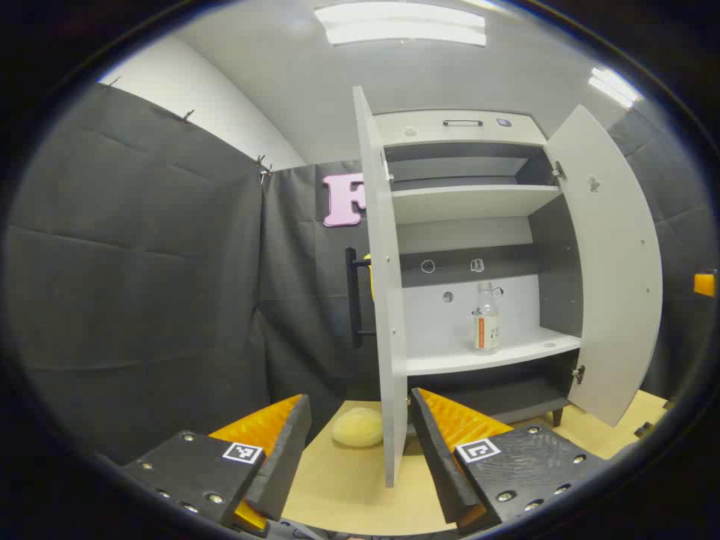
**Question:** how far away is point [542, 286] from the bottle at [487, 319]
Tell me briefly.
**Answer:** Looks like 0.16 m.

**Question:** I want to know how far the cabinet at [472, 202] is from the camera. Tell me briefly.
**Answer:** Depth: 0.27 m.

**Question:** Give the depth of the bottle at [487, 319] relative to the camera. Tell me briefly.
**Answer:** 0.24 m from the camera.

